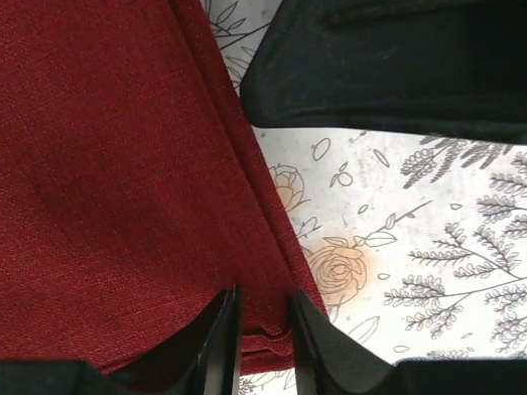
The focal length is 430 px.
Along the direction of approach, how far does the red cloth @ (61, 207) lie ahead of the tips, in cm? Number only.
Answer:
1.9
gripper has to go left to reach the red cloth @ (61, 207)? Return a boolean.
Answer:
true
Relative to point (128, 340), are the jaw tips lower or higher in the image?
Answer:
higher
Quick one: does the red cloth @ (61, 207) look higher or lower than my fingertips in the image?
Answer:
higher
